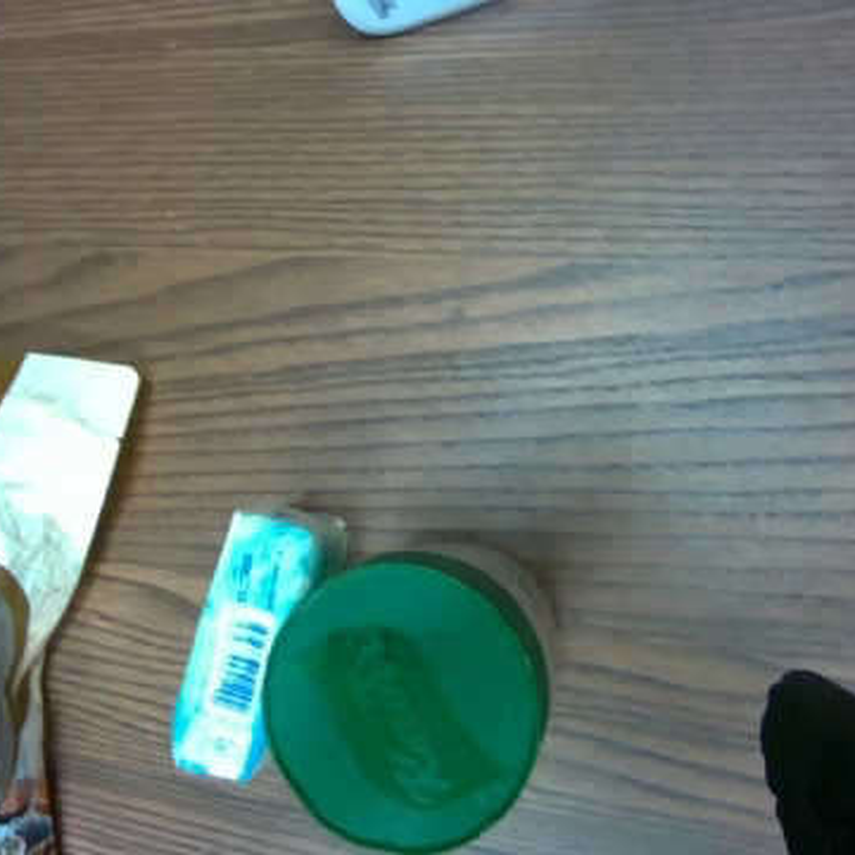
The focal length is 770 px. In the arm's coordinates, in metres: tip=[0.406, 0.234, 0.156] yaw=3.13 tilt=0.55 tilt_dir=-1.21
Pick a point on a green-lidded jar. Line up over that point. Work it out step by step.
Green-lidded jar: pixel (404, 699)
Where the gripper would land: (475, 610)
Offset right in the picture ≈ -0.017 m
Offset up in the picture ≈ -0.020 m
Picture right, in the arm's axes = (cos(yaw), sin(yaw)) = (cos(3.13), sin(3.13)) = (-1.000, 0.012)
Picture up, in the arm's axes = (-sin(yaw), cos(yaw)) = (-0.012, -1.000)
Move = offset right · picture right + offset up · picture up = -0.017 · (-1.000, 0.012) + (-0.020) · (-0.012, -1.000) = (0.017, 0.020) m
Goal = tip + move = (0.406, 0.234) + (0.017, 0.020) = (0.423, 0.254) m
Length of the move = √(0.017² + 0.020²) = 0.026 m
Lined up already (within 0.02 m)? 0.026 ≥ 0.02, so no
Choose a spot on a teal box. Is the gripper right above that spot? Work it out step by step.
Teal box: pixel (248, 642)
Where the gripper would land: (475, 610)
Offset right in the picture ≈ -0.070 m
Offset up in the picture ≈ -0.018 m
Picture right, in the arm's axes = (cos(yaw), sin(yaw)) = (cos(3.13), sin(3.13)) = (-1.000, 0.012)
Picture up, in the arm's axes = (-sin(yaw), cos(yaw)) = (-0.012, -1.000)
Move = offset right · picture right + offset up · picture up = -0.070 · (-1.000, 0.012) + (-0.018) · (-0.012, -1.000) = (0.070, 0.017) m
Goal = tip + move = (0.406, 0.234) + (0.070, 0.017) = (0.476, 0.251) m
Length of the move = √(0.070² + 0.017²) = 0.072 m
Lined up (within 0.02 m)? 0.072 ≥ 0.02, so no
